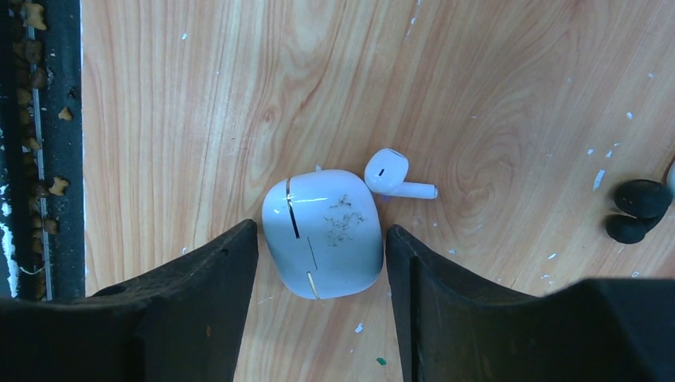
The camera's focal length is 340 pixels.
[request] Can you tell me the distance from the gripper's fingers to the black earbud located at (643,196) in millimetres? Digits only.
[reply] 128
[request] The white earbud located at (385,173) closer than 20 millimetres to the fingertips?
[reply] no
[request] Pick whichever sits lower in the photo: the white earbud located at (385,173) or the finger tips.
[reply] the finger tips
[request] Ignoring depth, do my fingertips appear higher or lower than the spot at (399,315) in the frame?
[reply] higher
